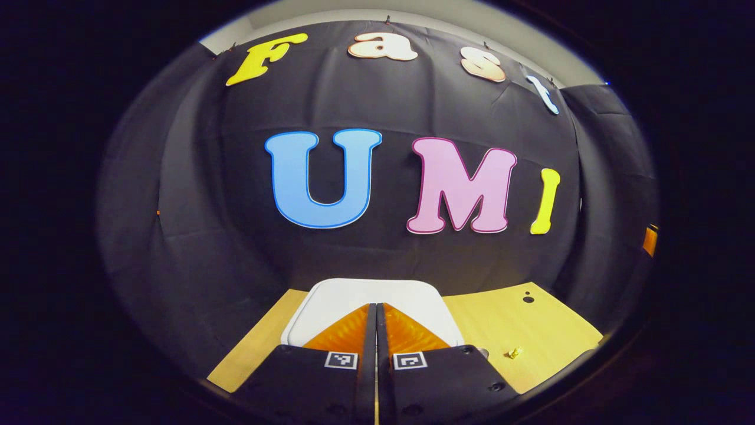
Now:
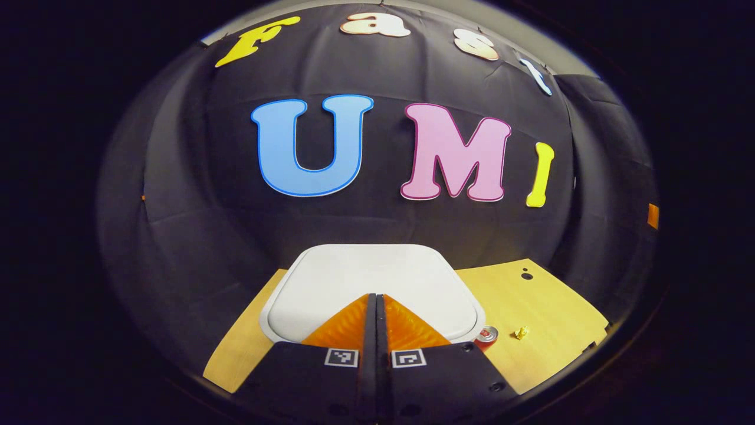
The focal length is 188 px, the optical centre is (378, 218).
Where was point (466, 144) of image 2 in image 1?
[471, 178]
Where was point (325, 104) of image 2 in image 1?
[336, 138]
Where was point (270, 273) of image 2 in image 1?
[280, 292]
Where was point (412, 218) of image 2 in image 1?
[418, 249]
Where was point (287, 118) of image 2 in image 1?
[300, 151]
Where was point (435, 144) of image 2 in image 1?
[441, 180]
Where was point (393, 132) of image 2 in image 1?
[401, 166]
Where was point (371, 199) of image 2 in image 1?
[379, 232]
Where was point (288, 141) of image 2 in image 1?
[301, 175]
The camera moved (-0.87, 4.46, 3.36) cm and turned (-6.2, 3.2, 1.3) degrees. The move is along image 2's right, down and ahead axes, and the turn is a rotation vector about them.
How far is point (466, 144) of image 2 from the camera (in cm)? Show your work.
Match in image 1: (471, 178)
Lens distortion: too large to triangulate
Depth ~ 46.3 cm
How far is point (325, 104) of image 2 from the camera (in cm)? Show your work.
Match in image 1: (336, 138)
Lens distortion: too large to triangulate
Depth ~ 38.9 cm
